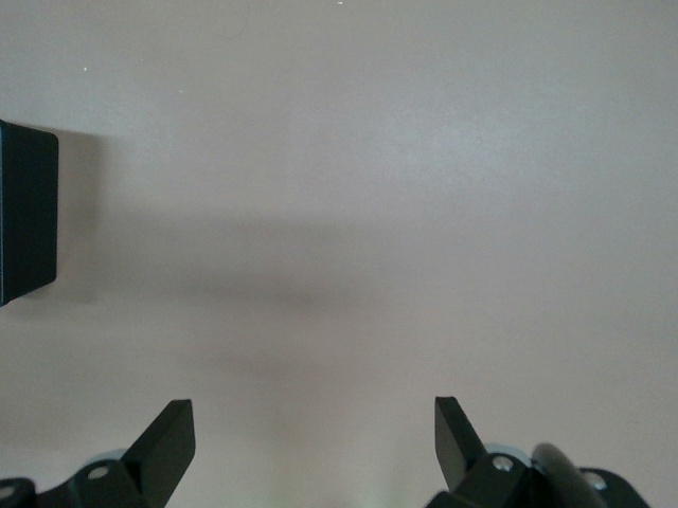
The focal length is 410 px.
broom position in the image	no broom visible
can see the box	yes
